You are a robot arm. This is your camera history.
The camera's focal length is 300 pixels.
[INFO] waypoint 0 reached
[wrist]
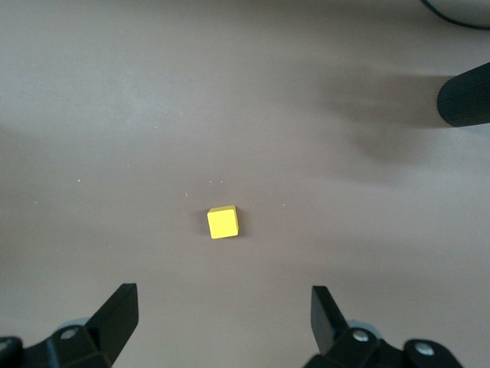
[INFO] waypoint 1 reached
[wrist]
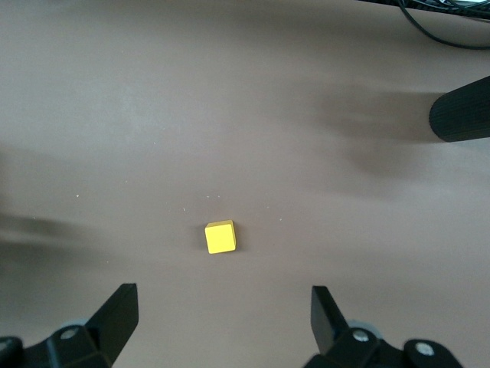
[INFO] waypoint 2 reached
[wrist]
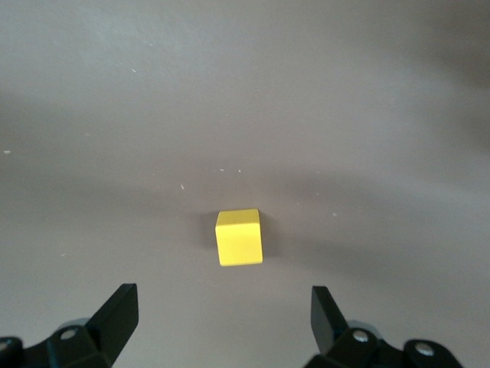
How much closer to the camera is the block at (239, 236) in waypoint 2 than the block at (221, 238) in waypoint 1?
0.214m
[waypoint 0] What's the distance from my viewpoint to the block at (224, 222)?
approximately 0.543m
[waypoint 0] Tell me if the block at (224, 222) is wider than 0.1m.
no
